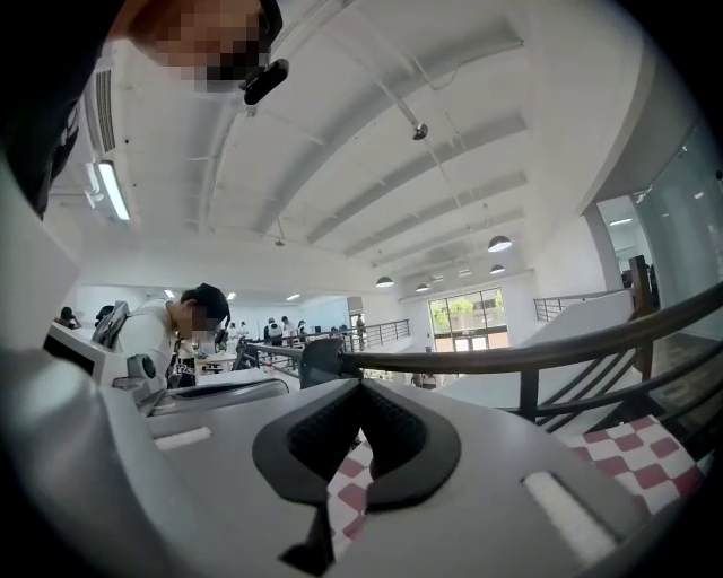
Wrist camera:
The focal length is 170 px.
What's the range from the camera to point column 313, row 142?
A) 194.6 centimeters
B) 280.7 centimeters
A
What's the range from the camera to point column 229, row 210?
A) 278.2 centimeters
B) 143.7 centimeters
A
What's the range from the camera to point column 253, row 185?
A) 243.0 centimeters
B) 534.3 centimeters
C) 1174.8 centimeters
A
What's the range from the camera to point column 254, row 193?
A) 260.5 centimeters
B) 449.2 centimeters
A
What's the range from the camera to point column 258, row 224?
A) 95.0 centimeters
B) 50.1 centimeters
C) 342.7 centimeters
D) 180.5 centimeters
C
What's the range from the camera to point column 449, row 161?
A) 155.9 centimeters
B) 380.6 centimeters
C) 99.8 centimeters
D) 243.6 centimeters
D
